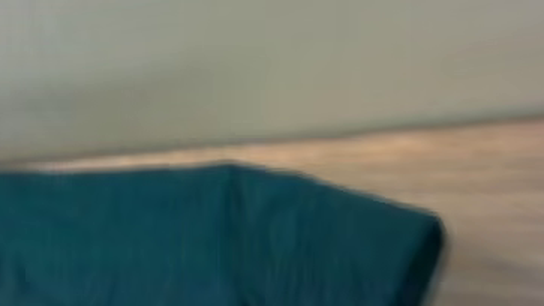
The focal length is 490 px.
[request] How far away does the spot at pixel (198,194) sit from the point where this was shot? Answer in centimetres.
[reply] The spot at pixel (198,194) sits about 28.1 cm away.
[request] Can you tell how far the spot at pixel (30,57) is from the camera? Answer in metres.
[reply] 0.252 m or so.
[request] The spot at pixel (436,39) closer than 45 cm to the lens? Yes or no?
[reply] yes
